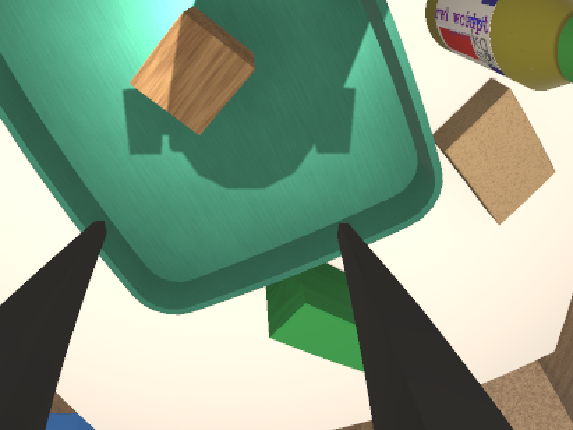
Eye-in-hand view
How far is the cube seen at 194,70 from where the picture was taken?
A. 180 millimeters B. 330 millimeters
A. 180 millimeters
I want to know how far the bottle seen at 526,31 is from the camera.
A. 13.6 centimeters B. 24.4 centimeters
A. 13.6 centimeters
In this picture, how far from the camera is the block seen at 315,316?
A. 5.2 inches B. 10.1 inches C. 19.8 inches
B. 10.1 inches
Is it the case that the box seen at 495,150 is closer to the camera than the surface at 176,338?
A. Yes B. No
A. Yes
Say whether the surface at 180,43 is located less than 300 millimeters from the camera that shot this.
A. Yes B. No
A. Yes
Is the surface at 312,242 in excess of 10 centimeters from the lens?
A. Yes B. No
A. Yes
